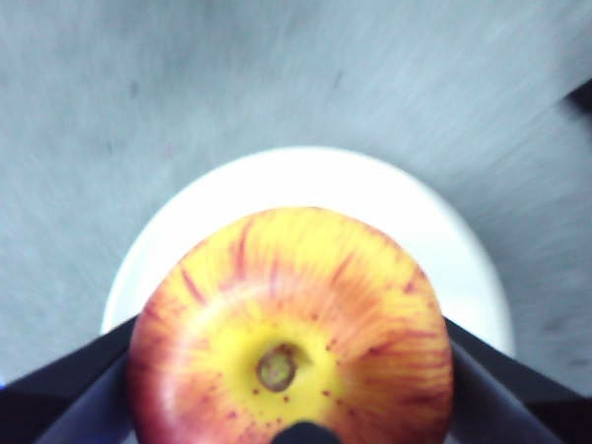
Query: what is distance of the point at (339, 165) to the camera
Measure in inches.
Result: 9.4 inches.
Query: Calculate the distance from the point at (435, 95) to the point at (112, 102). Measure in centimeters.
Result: 19.0 centimeters.
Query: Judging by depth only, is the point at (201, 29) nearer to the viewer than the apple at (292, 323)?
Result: No.
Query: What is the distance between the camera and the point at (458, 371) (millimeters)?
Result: 104 millimeters.
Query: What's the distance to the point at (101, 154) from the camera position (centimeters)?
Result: 25.3 centimeters.
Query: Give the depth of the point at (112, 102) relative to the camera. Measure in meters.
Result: 0.257 meters.
